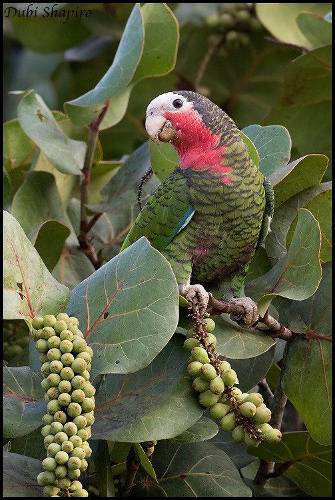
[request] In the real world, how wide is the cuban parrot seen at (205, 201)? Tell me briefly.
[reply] About 12cm.
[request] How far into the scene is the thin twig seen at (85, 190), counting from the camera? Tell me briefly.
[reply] It's about 92cm away.
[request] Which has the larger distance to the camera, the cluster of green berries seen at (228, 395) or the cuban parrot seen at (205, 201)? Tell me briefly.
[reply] the cuban parrot
